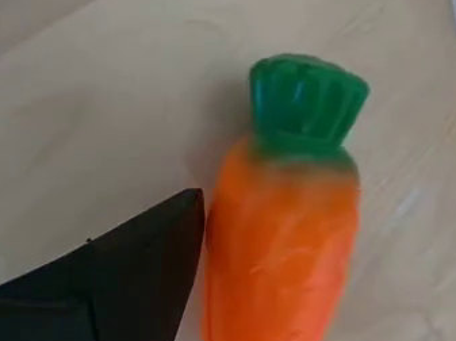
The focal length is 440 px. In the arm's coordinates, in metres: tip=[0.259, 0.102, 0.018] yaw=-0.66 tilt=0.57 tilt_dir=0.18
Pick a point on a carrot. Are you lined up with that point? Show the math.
Carrot: pixel (286, 198)
Going straight down, the gripper lands at: (335, 204)
Offset right in the picture ≈ -0.015 m
Offset up in the picture ≈ 0.003 m
Picture right, in the arm's axes = (cos(yaw), sin(yaw)) = (cos(-0.66), sin(-0.66)) = (0.790, -0.613)
Picture up, in the arm's axes = (-sin(yaw), cos(yaw)) = (0.613, 0.790)
Move = offset right × picture right + offset up × picture up = -0.015 × (0.790, -0.613) + 0.003 × (0.613, 0.790) = (-0.010, 0.012) m
Goal = tip + move = (0.259, 0.102) + (-0.010, 0.012) = (0.249, 0.114) m
Length of the move = √((-0.010)² + 0.012²) = 0.016 m
Lined up (within 0.02 m)? 0.016 < 0.02, so yes
